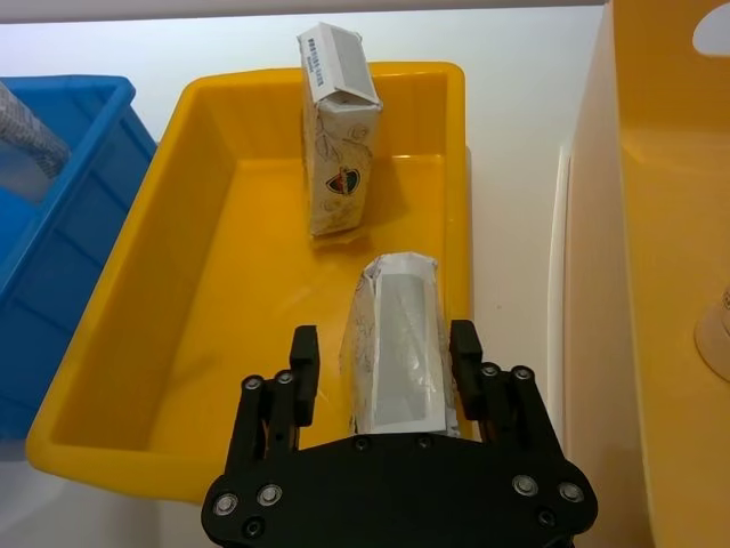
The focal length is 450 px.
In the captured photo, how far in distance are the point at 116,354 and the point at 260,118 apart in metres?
0.179

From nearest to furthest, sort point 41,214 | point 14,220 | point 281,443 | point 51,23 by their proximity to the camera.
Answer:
1. point 281,443
2. point 41,214
3. point 14,220
4. point 51,23

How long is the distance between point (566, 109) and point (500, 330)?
19.7 centimetres

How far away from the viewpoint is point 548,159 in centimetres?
32.4

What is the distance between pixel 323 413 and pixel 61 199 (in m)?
0.195

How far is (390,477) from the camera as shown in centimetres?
10.7

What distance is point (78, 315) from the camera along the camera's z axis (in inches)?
11.10

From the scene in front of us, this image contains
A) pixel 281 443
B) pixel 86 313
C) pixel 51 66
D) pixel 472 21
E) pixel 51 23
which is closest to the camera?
pixel 281 443

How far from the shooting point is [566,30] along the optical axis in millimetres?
390

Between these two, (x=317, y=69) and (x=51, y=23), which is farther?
(x=51, y=23)

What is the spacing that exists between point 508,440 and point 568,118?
0.294 metres

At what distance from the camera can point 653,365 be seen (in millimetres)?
241

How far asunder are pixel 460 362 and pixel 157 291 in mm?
182

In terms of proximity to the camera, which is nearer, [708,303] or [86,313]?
[86,313]

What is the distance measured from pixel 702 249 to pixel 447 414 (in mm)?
230

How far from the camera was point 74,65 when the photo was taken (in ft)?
1.487

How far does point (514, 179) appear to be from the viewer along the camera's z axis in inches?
12.48

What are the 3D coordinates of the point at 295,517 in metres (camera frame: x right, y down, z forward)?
(-0.016, 0.054, 0.098)

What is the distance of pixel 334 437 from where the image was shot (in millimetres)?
237

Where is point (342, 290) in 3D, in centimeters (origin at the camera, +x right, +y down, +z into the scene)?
(-1.5, 1.1, 28.3)

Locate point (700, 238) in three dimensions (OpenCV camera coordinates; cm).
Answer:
(20.7, -2.2, 27.5)

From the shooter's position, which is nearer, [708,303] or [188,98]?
[708,303]

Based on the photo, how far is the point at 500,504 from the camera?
0.099 m
